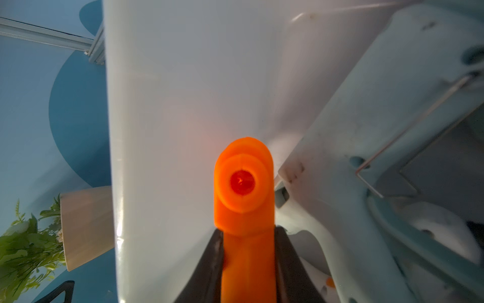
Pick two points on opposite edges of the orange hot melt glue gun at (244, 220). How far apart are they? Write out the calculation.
Real size ≈ 2.5 cm
Edges: (214, 221), (274, 220)
Size in pixels = √((274 - 214)² + (221 - 220)²) = 60 px
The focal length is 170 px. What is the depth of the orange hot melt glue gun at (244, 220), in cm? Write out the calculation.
Distance = focal length · real size / size in pixels = 170 · 2.5 / 60 = 7.1 cm
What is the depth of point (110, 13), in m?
0.082
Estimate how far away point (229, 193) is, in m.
0.071
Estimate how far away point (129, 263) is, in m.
0.136
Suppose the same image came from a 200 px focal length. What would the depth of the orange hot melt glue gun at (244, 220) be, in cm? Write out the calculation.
Distance = focal length · real size / size in pixels = 200 · 2.5 / 60 = 8.3 cm
